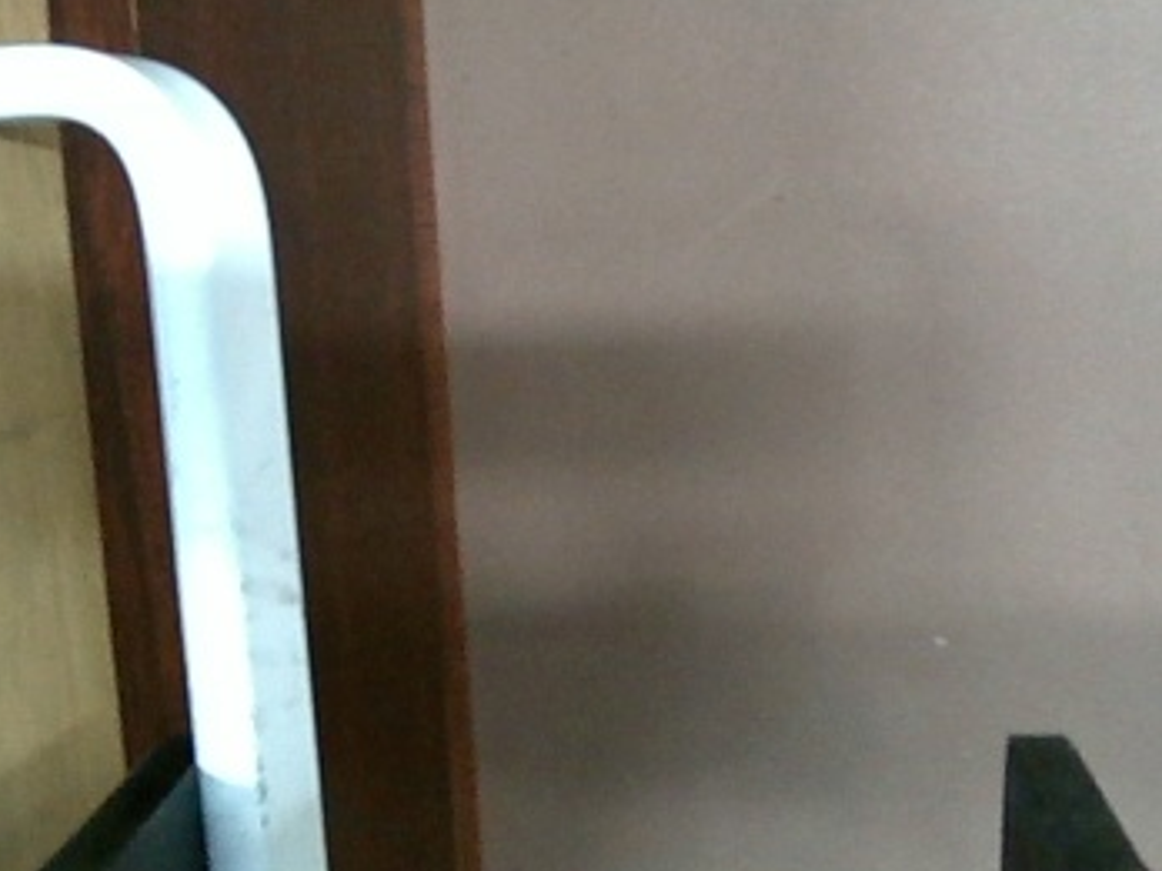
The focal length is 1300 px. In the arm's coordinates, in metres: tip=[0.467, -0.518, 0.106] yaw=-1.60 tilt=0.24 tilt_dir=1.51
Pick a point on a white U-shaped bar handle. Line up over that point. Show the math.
White U-shaped bar handle: at (178, 141)
Going straight down, the gripper lands at: (789, 567)
Error right in the image ≈ -0.029 m
Error up in the image ≈ 0.084 m
Image right, in the arm's axes = (cos(yaw), sin(yaw)) = (cos(-1.60), sin(-1.60)) = (-0.029, -1.000)
Image up, in the arm's axes = (-sin(yaw), cos(yaw)) = (1.000, -0.029)
Move = error right × image right + error up × image up = -0.029 × (-0.029, -1.000) + 0.084 × (1.000, -0.029) = (0.085, 0.027) m
New position = tip + move = (0.467, -0.518) + (0.085, 0.027) = (0.552, -0.491) m
Distance to move = √(0.085² + 0.027²) = 0.089 m
Lined up to begin with (within 0.02 m)? 0.089 ≥ 0.02, so no
